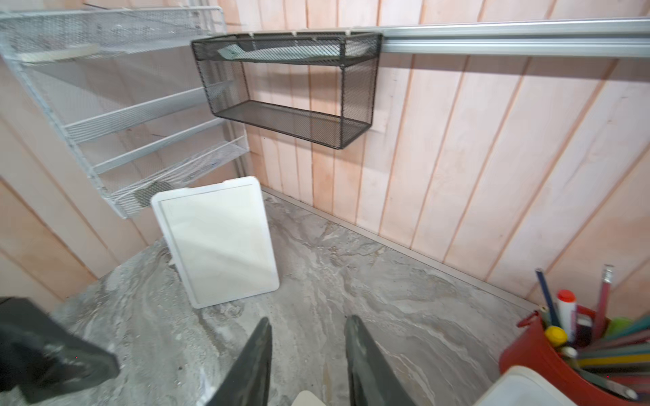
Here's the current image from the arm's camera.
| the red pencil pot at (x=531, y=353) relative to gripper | right: 27.2 cm, down: 19.6 cm, forward: 11.3 cm |
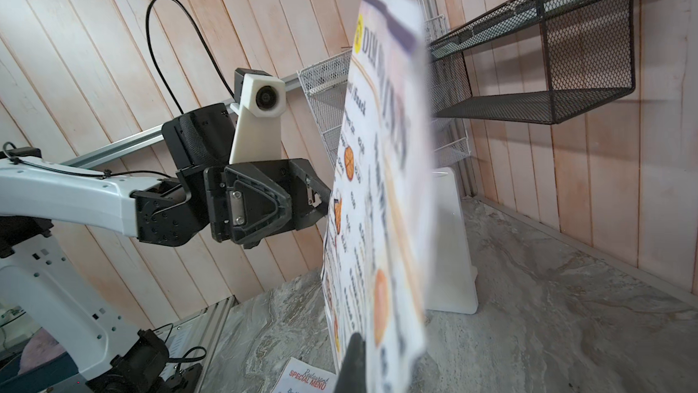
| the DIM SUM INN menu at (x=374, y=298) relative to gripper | right: 0.1 cm, up: 2.4 cm, back: 0.3 cm |
